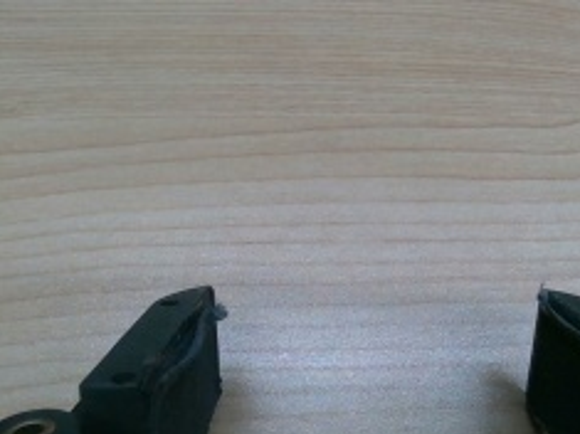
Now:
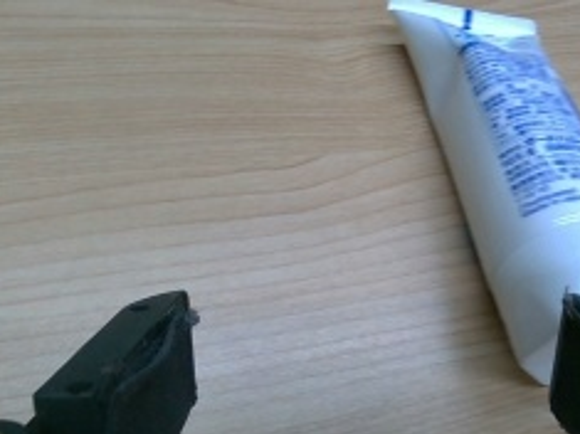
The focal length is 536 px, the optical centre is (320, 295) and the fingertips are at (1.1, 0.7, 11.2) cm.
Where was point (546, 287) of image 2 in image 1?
out of view
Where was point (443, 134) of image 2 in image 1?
out of view
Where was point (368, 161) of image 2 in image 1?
out of view
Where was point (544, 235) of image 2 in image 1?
out of view
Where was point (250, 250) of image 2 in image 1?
[507, 217]
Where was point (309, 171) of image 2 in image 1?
[578, 133]
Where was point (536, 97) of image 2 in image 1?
out of view
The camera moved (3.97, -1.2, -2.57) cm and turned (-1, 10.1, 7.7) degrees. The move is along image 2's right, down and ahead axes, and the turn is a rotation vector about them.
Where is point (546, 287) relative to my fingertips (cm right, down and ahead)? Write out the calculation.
Same point in image 1: out of view, so can't triangulate
Depth by eye ≈ 12.2 cm
Right of the camera = (x - centre x) × depth / focal length = (546 - 320) × 12.2 / 536 = 5.1 cm
Down from the camera = (y - centre y) × depth / focal length = (287 - 295) × 12.2 / 536 = -0.2 cm
Offset = (right, down, depth) - fingertips = (5.1, -0.2, 12.2) - (1.1, 0.7, 11.2) = (4.0, -0.9, 1.0) cm
Between the fingers? maybe
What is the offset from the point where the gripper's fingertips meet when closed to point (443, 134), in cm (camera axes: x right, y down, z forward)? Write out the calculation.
Same point in image 1: out of view, so can't triangulate
Depth by eye ≈ 17.9 cm
Right of the camera = (x - centre x) × depth / focal length = (443 - 320) × 17.9 / 536 = 4.1 cm
Down from the camera = (y - centre y) × depth / focal length = (134 - 295) × 17.9 / 536 = -5.4 cm
Offset = (right, down, depth) - fingertips = (4.1, -5.4, 17.9) - (1.1, 0.7, 11.2) = (3.0, -6.1, 6.7) cm
Between the fingers? no
